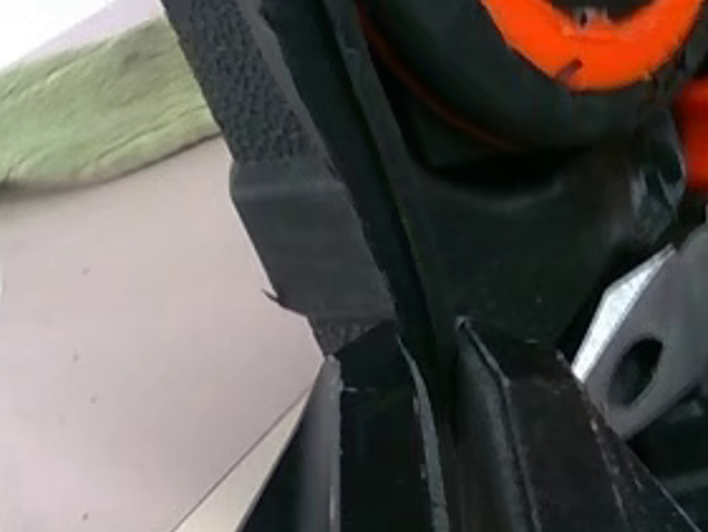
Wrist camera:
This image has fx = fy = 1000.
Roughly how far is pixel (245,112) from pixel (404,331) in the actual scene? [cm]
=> About 2.5 centimetres.
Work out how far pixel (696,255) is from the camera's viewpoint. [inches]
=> About 4.8 inches.
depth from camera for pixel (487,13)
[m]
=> About 0.091 metres.
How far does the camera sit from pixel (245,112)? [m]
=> About 0.093 metres.
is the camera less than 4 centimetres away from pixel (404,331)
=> No.
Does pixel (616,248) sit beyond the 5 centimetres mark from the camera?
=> Yes.
